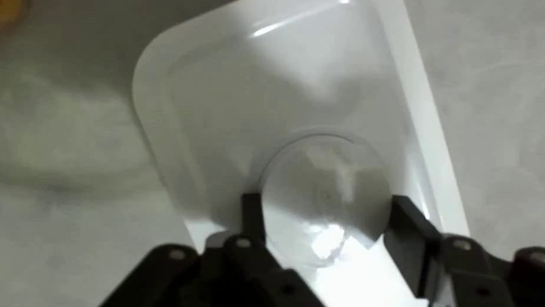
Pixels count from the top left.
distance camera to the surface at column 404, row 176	0.177 meters
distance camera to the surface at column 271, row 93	0.162 meters
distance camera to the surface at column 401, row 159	0.175 meters
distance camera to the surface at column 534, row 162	0.298 meters
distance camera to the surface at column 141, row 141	0.250 meters
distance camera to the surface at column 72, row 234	0.260 meters
